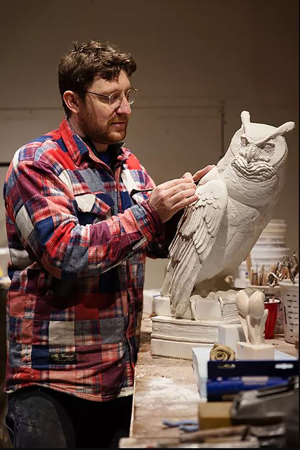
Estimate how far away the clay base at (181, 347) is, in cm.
205.1
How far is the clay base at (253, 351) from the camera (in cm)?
152.7
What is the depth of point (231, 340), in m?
1.69
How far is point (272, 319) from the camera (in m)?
2.33
